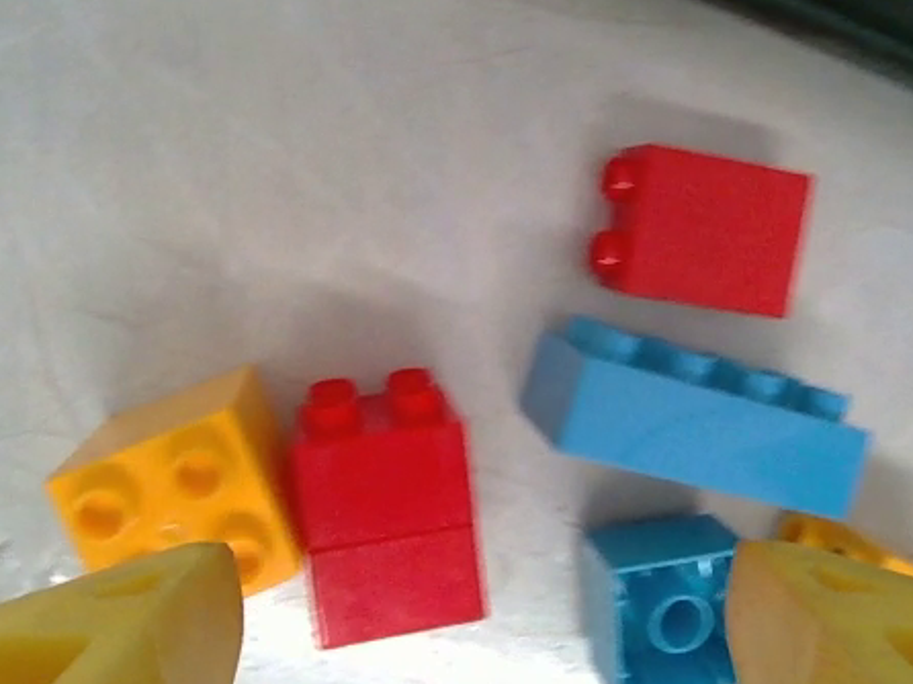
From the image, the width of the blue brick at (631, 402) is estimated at 25 mm.
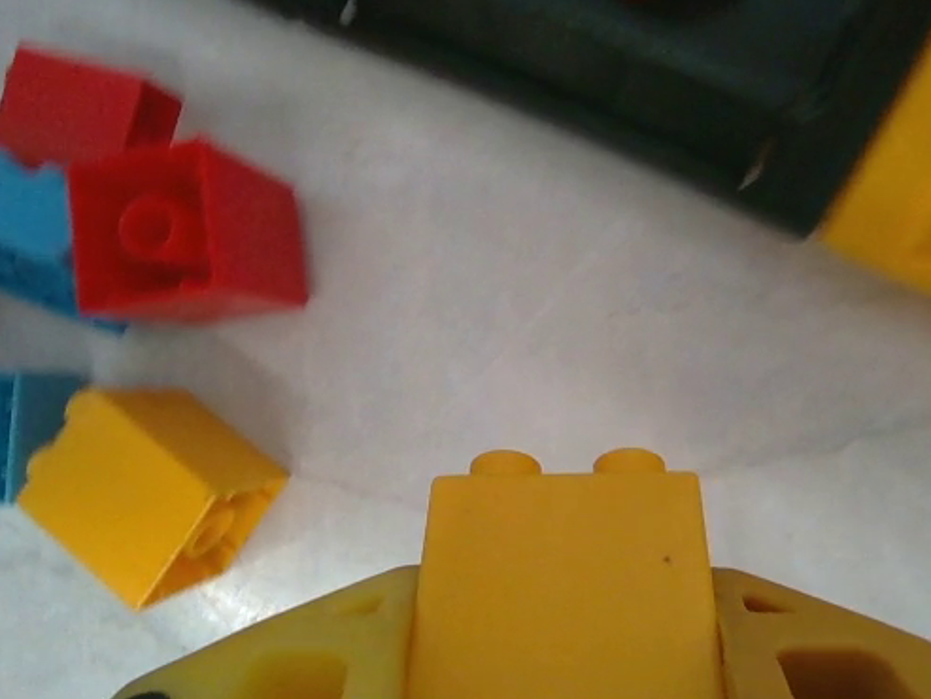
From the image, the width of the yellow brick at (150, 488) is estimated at 50 mm.
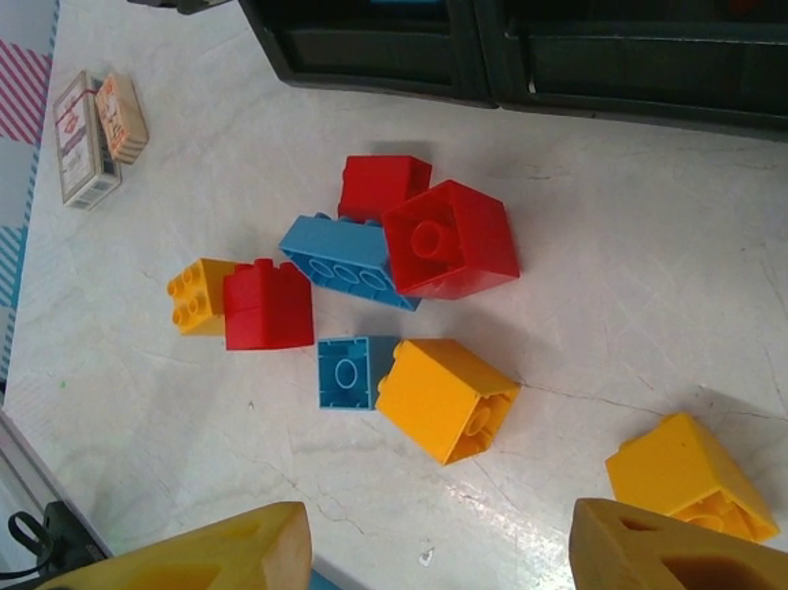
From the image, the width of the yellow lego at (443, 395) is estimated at 49 mm.
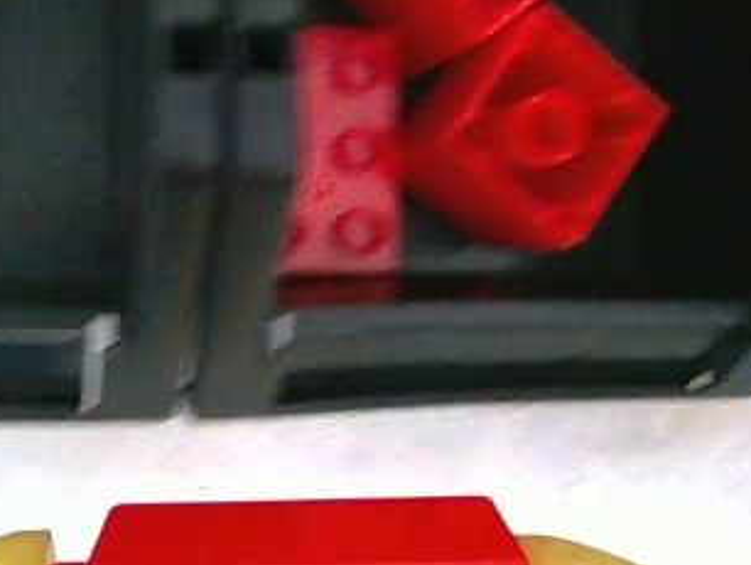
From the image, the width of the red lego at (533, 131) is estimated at 38 mm.
